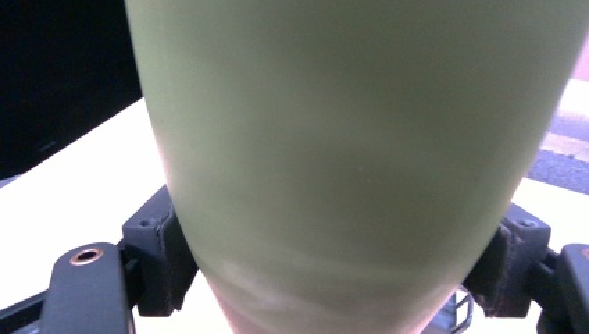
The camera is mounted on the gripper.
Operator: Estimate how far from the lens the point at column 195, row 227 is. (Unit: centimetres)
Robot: 6.0 cm
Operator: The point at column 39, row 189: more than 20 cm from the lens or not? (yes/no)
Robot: Yes
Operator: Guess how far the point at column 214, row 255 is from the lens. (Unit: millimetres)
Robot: 62 mm
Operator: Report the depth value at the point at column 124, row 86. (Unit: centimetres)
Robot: 110.5 cm
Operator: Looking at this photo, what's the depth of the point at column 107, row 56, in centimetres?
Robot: 101.4 cm
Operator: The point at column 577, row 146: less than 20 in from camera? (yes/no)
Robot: No
